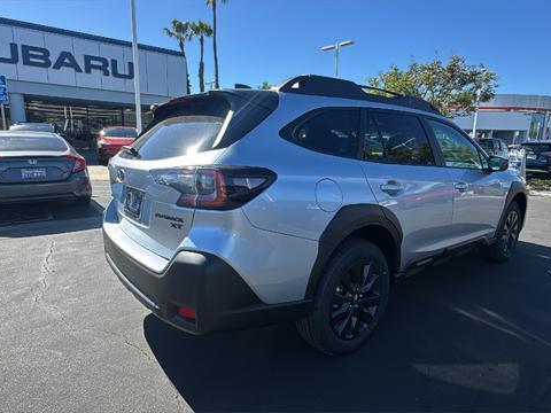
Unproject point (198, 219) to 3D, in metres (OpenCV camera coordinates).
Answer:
(-0.41, 0.07, 2.03)

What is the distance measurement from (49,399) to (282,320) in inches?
55.7

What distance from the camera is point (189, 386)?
7.66 feet

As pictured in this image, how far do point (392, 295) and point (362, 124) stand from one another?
1816 mm

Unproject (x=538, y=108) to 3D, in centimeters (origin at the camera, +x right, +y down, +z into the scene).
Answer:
(3907, -1455, 5440)

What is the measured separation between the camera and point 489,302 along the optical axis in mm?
3503

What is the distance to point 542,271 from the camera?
436 cm

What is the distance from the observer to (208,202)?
6.58ft

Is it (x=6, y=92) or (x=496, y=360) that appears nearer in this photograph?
(x=496, y=360)

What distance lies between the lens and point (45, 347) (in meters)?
2.73

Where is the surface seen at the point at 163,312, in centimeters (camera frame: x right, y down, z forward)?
(-63, 60, 214)

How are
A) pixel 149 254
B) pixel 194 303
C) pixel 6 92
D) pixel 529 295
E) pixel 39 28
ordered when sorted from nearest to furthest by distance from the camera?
1. pixel 194 303
2. pixel 149 254
3. pixel 529 295
4. pixel 6 92
5. pixel 39 28

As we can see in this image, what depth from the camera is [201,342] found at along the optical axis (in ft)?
9.24

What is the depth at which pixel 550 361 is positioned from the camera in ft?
8.45

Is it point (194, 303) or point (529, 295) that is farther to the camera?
point (529, 295)

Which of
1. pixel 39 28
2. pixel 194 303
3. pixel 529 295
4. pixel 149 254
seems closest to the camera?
pixel 194 303

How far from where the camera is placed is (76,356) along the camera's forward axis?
104 inches

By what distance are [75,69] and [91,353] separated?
22.6 m

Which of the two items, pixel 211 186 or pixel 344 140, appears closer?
pixel 211 186

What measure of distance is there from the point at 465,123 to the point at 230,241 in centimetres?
5943

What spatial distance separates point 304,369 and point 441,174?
1.99m

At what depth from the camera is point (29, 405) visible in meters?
2.16

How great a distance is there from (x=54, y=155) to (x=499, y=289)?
6.33 meters
